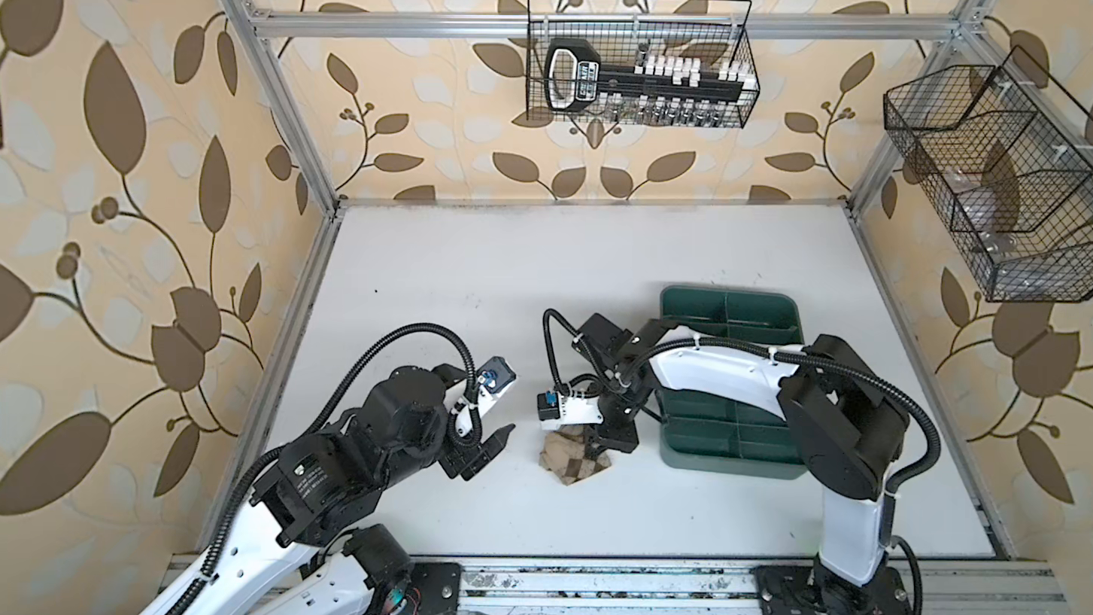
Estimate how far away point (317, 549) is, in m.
0.48
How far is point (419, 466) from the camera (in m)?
0.56
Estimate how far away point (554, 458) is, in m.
0.82
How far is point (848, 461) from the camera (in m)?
0.48
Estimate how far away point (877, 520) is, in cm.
56.4
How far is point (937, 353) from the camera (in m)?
1.00
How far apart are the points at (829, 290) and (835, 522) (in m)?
0.58
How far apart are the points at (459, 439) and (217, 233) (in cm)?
56.8
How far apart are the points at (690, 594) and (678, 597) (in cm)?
1.7
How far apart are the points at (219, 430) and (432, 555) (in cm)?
40.7
